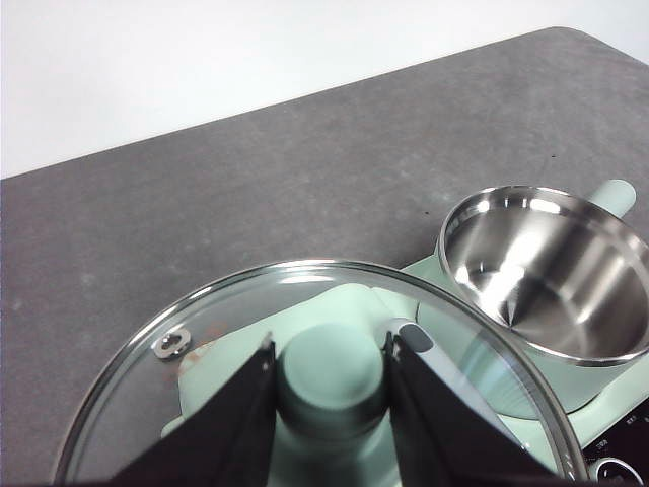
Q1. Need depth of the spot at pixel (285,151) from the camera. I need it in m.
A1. 0.616 m

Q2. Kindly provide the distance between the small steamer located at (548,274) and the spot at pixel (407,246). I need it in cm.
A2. 15.7 cm

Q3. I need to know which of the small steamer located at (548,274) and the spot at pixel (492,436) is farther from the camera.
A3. The small steamer located at (548,274)

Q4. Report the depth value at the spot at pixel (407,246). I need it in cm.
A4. 51.3 cm

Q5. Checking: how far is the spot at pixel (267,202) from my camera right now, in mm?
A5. 549 mm

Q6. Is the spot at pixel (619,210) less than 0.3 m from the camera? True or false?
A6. False

